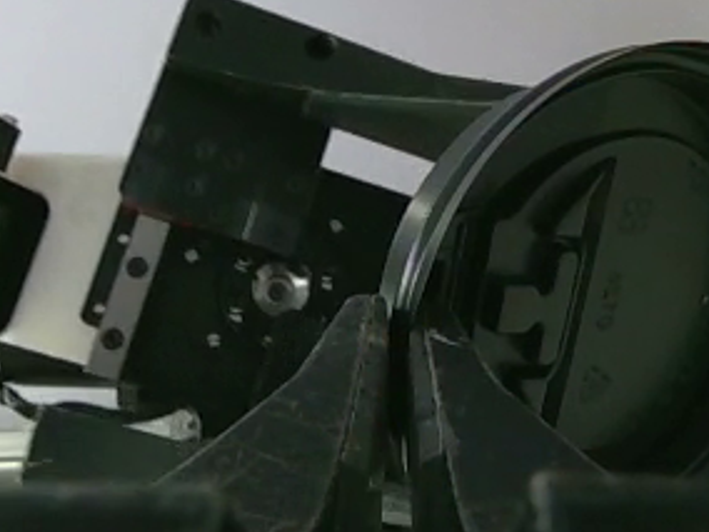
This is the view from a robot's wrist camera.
the spot at (210,335) vs the spot at (592,188) farther ... The spot at (210,335).
the spot at (318,158) vs the spot at (607,340) nearer ... The spot at (607,340).
3D distance between the spot at (592,188) and the spot at (141,36) ... 63.5 cm.
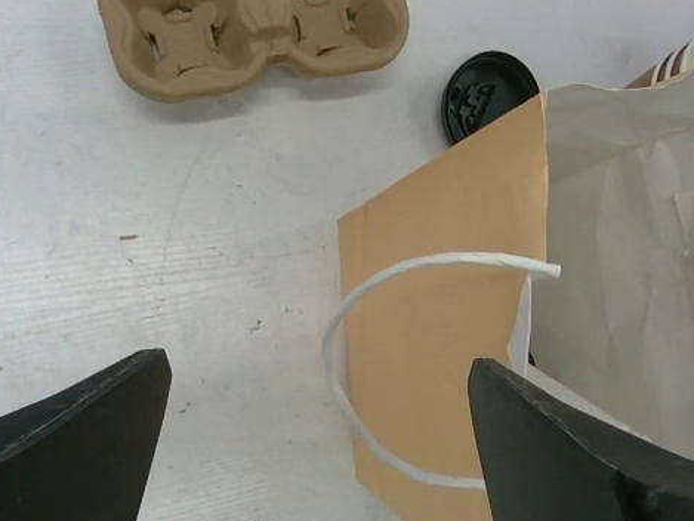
the spot at (515,193) vs the spot at (238,438) farther ... The spot at (238,438).
the spot at (534,166) vs the spot at (167,64) nearer ... The spot at (534,166).
3D distance between the spot at (238,438) and the spot at (167,64) ... 27.9 cm.
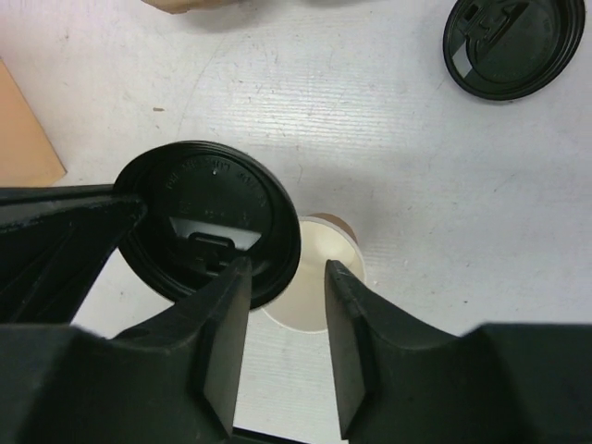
the spot at (61,196) vs the spot at (414,249) farther ... The spot at (414,249).
3D distance between the spot at (413,123) and the spot at (24,170) ... 37.2 cm.
